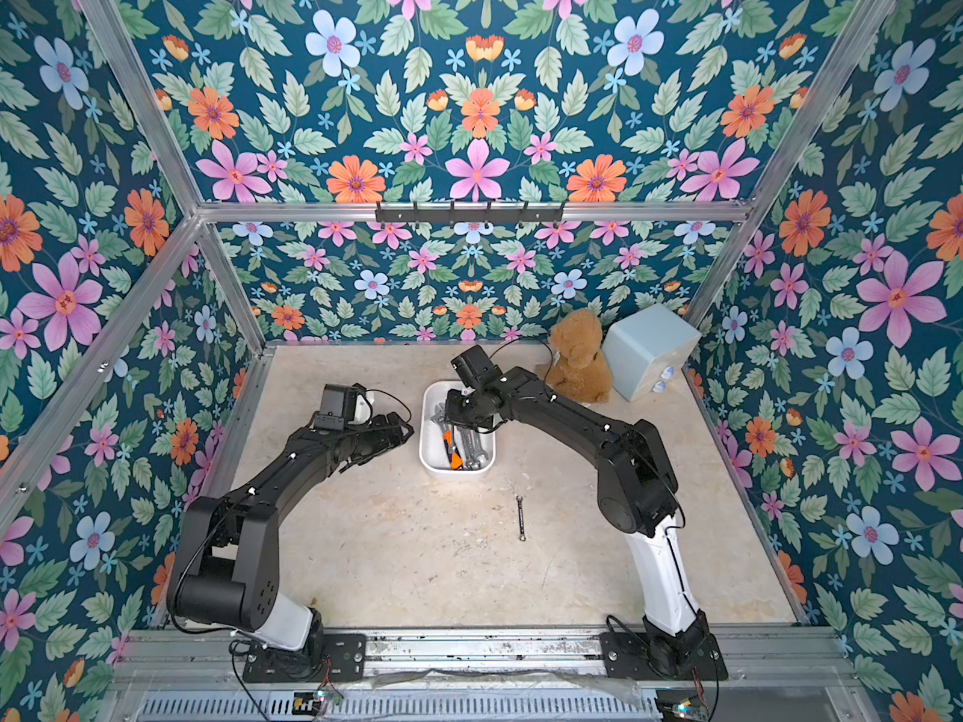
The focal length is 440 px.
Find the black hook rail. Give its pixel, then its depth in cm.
(451, 215), 94.5 cm
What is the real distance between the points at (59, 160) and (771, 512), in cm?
141.8
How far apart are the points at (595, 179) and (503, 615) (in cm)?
87.9
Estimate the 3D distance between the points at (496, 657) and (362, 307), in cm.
85.3
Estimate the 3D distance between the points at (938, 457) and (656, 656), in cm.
48.6
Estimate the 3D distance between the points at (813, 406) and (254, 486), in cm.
96.3
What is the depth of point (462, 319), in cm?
121.5
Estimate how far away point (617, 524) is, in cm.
59.2
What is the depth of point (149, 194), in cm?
83.9
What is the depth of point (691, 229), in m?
1.002
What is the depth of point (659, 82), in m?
0.777
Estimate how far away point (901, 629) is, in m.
0.665
